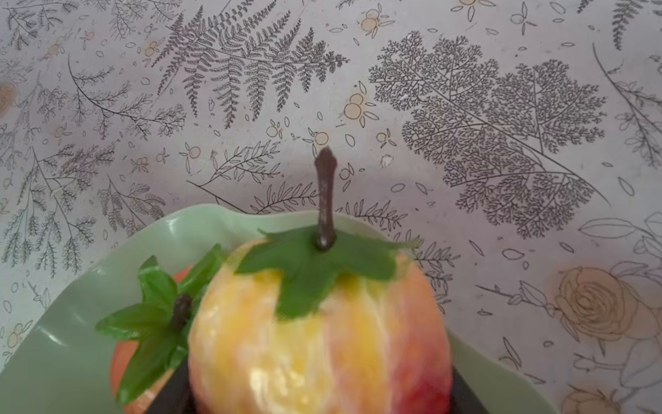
Input: please estimate depth for the spot at pixel (632, 351)
(in inches)
Output: 6.2 in
Input: Distance of the spot at pixel (31, 315) from the lens? (in inches)
Output: 9.4 in
Input: Who's farther from the camera here, the spot at pixel (350, 28) or the spot at pixel (533, 280)?
Output: the spot at pixel (350, 28)
Input: Give the 3D distance separating the spot at pixel (372, 81) and the spot at pixel (632, 351). (in inches)
Output: 6.6 in
Input: Which has the larger distance to the camera, the spot at pixel (233, 313) or the spot at pixel (611, 356)?
Output: the spot at pixel (611, 356)
Input: From where this photo was taken, how far away is the spot at pixel (372, 81)? (in inches)
Output: 8.6 in
